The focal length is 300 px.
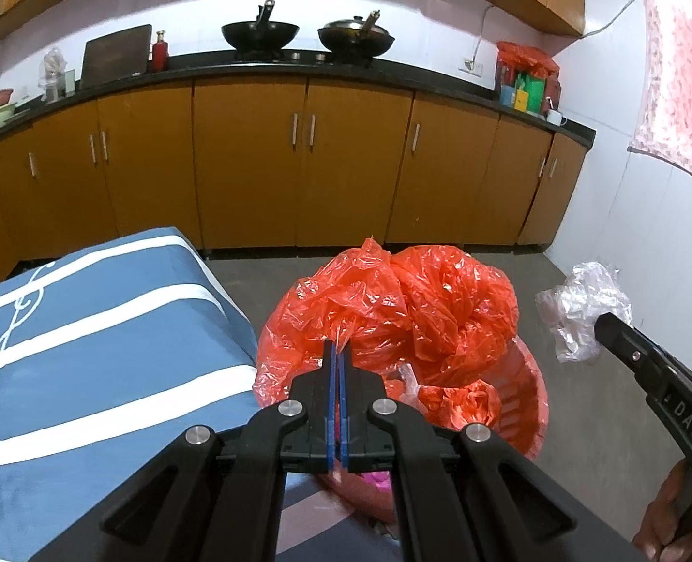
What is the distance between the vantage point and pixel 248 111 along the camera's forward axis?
0.806m

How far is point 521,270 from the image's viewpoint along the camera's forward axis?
1.372 m

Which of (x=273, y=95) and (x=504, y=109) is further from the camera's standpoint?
(x=504, y=109)

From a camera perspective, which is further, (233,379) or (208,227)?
(208,227)

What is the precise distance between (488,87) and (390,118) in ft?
3.364

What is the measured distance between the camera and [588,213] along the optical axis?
1.207m

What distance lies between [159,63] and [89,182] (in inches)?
26.45

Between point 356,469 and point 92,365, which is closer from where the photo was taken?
point 356,469

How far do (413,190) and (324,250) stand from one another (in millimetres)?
453

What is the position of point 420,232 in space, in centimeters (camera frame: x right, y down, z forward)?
(32.8, -21.0, 127.0)

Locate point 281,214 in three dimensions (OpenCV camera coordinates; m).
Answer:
(-0.238, -0.249, 1.074)

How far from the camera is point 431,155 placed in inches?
40.68

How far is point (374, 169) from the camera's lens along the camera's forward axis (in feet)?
3.394

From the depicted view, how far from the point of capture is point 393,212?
1173mm

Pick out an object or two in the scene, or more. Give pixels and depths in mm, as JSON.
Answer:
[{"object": "red bag", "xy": [417, 306], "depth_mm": 123}]

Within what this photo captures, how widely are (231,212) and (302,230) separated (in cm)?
28.2

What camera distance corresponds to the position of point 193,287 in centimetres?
31.3

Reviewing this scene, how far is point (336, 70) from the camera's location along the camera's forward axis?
2.545 ft
